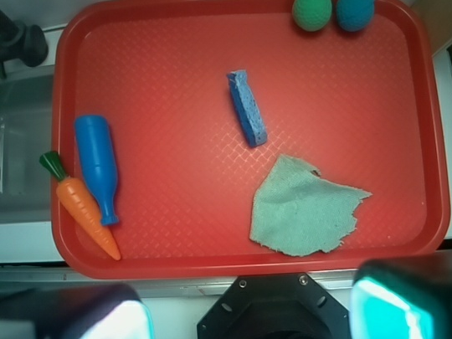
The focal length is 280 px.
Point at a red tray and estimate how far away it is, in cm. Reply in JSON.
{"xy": [383, 107], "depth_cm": 29.4}
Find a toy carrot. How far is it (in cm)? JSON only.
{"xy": [85, 213], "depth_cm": 26.0}
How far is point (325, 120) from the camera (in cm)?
29.1
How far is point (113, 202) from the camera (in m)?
0.267
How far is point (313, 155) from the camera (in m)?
0.288
